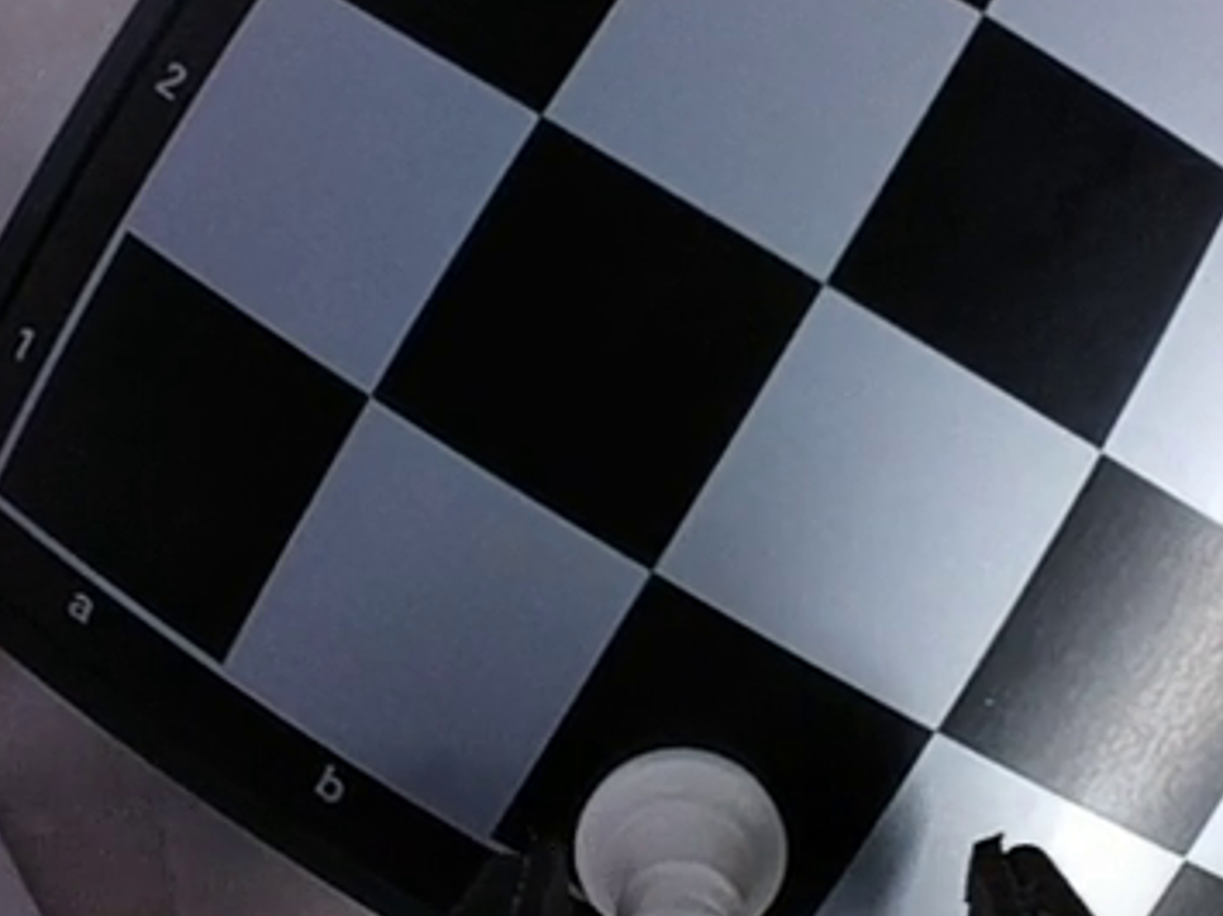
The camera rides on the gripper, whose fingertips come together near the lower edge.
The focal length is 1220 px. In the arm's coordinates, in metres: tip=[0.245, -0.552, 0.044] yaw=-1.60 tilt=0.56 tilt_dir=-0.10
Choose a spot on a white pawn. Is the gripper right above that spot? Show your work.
White pawn: pixel (683, 835)
Going straight down, the gripper lands at: (765, 902)
Error right in the picture ~ -0.007 m
Error up in the picture ~ 0.005 m
Picture right, in the arm's axes = (cos(yaw), sin(yaw)) = (cos(-1.60), sin(-1.60)) = (-0.029, -1.000)
Picture up, in the arm's axes = (-sin(yaw), cos(yaw)) = (1.000, -0.029)
Move = error right * picture right + error up * picture up = -0.007 * (-0.029, -1.000) + 0.005 * (1.000, -0.029) = (0.005, 0.007) m
Target = tip + move = (0.245, -0.552) + (0.005, 0.007) = (0.250, -0.545) m
Distance to move = sqrt(0.005**2 + 0.007**2) = 0.009 m
Lined up (within 0.02 m)? 0.009 < 0.02, so yes
